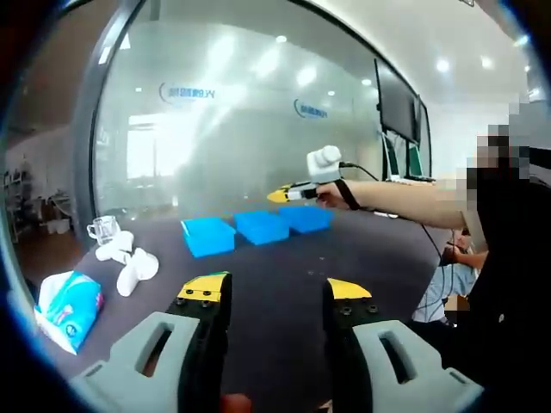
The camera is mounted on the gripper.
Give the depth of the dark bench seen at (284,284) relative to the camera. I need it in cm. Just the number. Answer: 31.5
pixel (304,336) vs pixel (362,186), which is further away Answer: pixel (362,186)
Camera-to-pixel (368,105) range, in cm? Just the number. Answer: 116.3
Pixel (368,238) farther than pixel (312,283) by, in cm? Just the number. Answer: 20.9
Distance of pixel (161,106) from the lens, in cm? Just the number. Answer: 52.8
